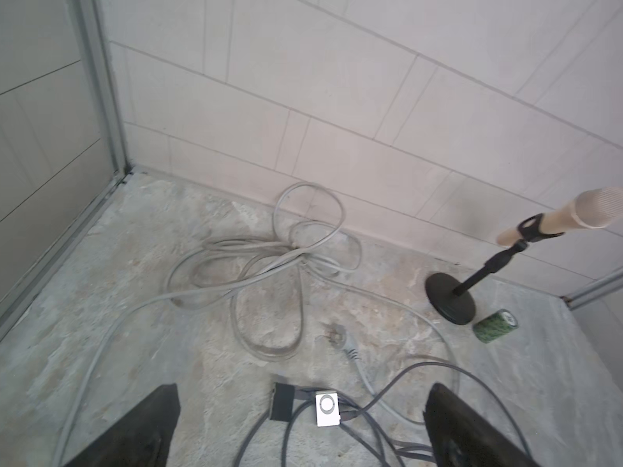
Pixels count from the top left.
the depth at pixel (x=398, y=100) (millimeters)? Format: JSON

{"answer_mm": 449}

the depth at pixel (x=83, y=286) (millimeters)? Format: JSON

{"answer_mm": 340}

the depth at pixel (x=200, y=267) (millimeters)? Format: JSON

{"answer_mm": 414}

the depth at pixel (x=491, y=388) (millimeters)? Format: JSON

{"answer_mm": 461}

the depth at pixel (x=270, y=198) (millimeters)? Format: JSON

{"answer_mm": 574}

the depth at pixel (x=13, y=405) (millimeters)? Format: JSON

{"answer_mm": 249}

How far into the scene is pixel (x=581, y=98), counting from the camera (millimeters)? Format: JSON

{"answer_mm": 427}

